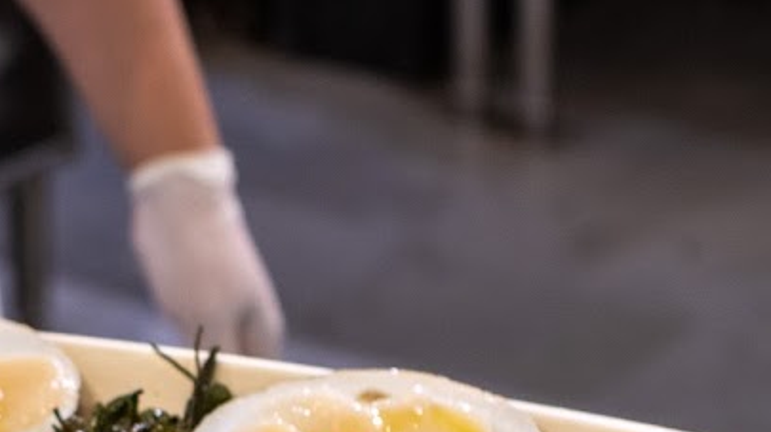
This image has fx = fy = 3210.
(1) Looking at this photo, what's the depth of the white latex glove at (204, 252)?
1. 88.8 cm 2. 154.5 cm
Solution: 2
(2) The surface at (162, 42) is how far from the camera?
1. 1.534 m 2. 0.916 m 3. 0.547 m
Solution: 1
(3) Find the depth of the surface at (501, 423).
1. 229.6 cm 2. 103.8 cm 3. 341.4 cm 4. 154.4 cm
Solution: 2
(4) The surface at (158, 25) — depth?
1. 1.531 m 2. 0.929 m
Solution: 1
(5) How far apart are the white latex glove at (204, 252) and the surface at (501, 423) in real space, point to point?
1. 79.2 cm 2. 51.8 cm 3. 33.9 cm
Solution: 2
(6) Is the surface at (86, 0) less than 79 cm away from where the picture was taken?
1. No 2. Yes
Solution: 1
